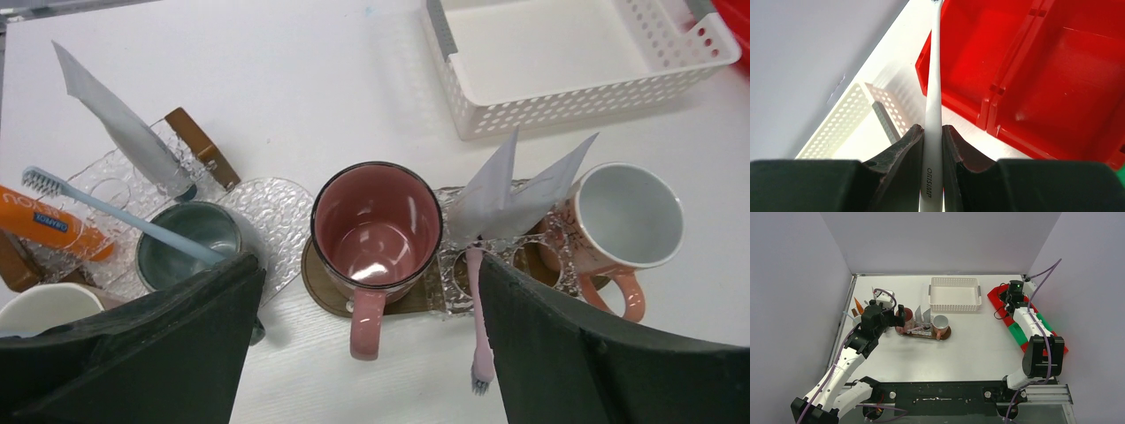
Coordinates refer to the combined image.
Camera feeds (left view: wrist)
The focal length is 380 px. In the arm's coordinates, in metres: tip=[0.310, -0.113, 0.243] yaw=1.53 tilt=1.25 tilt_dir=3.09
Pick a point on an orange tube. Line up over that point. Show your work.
Orange tube: at (48, 228)
Going straight down, the gripper lands at: (369, 297)
Offset right in the picture ≈ -0.249 m
Offset up in the picture ≈ 0.056 m
Picture right, in the arm's axes = (cos(yaw), sin(yaw)) = (cos(1.53), sin(1.53)) = (0.041, 0.999)
Picture up, in the arm's axes = (-sin(yaw), cos(yaw)) = (-0.999, 0.041)
Move = offset right × picture right + offset up × picture up = -0.249 × (0.041, 0.999) + 0.056 × (-0.999, 0.041) = (-0.066, -0.246) m
Target = tip + move = (0.310, -0.113) + (-0.066, -0.246) = (0.244, -0.359) m
Length of the move = √((-0.066)² + (-0.246)²) = 0.255 m
Lined up already (within 0.02 m)? 0.255 ≥ 0.02, so no
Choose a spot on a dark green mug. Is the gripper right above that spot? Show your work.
Dark green mug: at (168, 262)
Going straight down, the gripper lands at: (369, 297)
Offset right in the picture ≈ -0.164 m
Offset up in the picture ≈ 0.035 m
Picture right, in the arm's axes = (cos(yaw), sin(yaw)) = (cos(1.53), sin(1.53)) = (0.041, 0.999)
Picture up, in the arm's axes = (-sin(yaw), cos(yaw)) = (-0.999, 0.041)
Move = offset right × picture right + offset up × picture up = -0.164 × (0.041, 0.999) + 0.035 × (-0.999, 0.041) = (-0.042, -0.162) m
Target = tip + move = (0.310, -0.113) + (-0.042, -0.162) = (0.268, -0.275) m
Length of the move = √((-0.042)² + (-0.162)²) = 0.167 m
Lined up (within 0.02 m)? 0.167 ≥ 0.02, so no
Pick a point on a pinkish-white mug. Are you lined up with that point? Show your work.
Pinkish-white mug: at (40, 309)
Going straight down, the gripper lands at: (369, 297)
Offset right in the picture ≈ -0.224 m
Offset up in the picture ≈ -0.007 m
Picture right, in the arm's axes = (cos(yaw), sin(yaw)) = (cos(1.53), sin(1.53)) = (0.041, 0.999)
Picture up, in the arm's axes = (-sin(yaw), cos(yaw)) = (-0.999, 0.041)
Move = offset right × picture right + offset up × picture up = -0.224 × (0.041, 0.999) + (-0.007) × (-0.999, 0.041) = (-0.002, -0.224) m
Target = tip + move = (0.310, -0.113) + (-0.002, -0.224) = (0.308, -0.337) m
Length of the move = √((-0.002)² + (-0.224)²) = 0.224 m
Lined up (within 0.02 m)? 0.224 ≥ 0.02, so no
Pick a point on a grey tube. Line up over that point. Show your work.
Grey tube: at (124, 132)
Going straight down, the gripper lands at: (369, 297)
Offset right in the picture ≈ -0.179 m
Offset up in the picture ≈ 0.114 m
Picture right, in the arm's axes = (cos(yaw), sin(yaw)) = (cos(1.53), sin(1.53)) = (0.041, 0.999)
Picture up, in the arm's axes = (-sin(yaw), cos(yaw)) = (-0.999, 0.041)
Move = offset right × picture right + offset up × picture up = -0.179 × (0.041, 0.999) + 0.114 × (-0.999, 0.041) = (-0.121, -0.174) m
Target = tip + move = (0.310, -0.113) + (-0.121, -0.174) = (0.189, -0.287) m
Length of the move = √((-0.121)² + (-0.174)²) = 0.212 m
Lined up already (within 0.02 m)? 0.212 ≥ 0.02, so no
